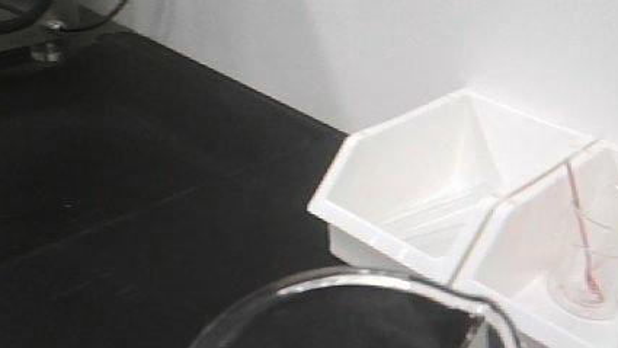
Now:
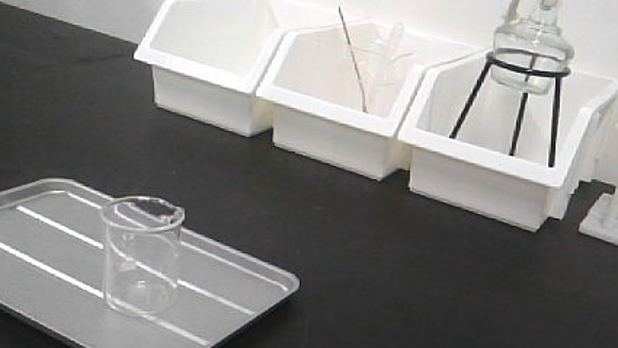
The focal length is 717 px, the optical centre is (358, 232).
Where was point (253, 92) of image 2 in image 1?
[449, 284]
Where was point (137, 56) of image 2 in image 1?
[313, 206]
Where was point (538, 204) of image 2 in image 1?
out of view
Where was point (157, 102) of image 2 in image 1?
[334, 255]
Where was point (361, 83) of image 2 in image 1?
[588, 247]
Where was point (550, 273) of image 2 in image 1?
out of view
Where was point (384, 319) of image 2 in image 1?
out of view
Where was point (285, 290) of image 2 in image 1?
out of view
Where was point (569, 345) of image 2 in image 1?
out of view
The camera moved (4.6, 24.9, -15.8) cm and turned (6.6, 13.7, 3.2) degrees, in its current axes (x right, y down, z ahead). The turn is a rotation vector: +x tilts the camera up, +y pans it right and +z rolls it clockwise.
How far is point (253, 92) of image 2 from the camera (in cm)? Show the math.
Match in image 1: (449, 284)
Lens distortion: small
With the camera's turn undone = (449, 284) rotated by (-6.6, -13.7, -3.2) degrees = (282, 368)
Parallax in y = 368 − 92 = 276 px
Pixels from centre = 368 − 232 = 136 px
Depth = (focal length × move down − pixels from centre × move ahead) / parallax = (717 × 24.9 − 136 × (-15.8)) / 276 = (17853.3 − (-2148.8)) / 276 = 20002.1 / 276 = 72.5 cm
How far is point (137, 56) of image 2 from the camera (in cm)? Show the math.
Match in image 1: (313, 206)
Lens distortion: small
With the camera's turn undone = (313, 206) rotated by (-6.6, -13.7, -3.2) degrees = (135, 297)
Parallax in y = 297 − 56 = 241 px
Pixels from centre = 297 − 232 = 65 px
Depth = (focal length × move down − pixels from centre × move ahead) / parallax = (717 × 24.9 − 65 × (-15.8)) / 241 = (17853.3 − (-1027)) / 241 = 18880.3 / 241 = 78.3 cm
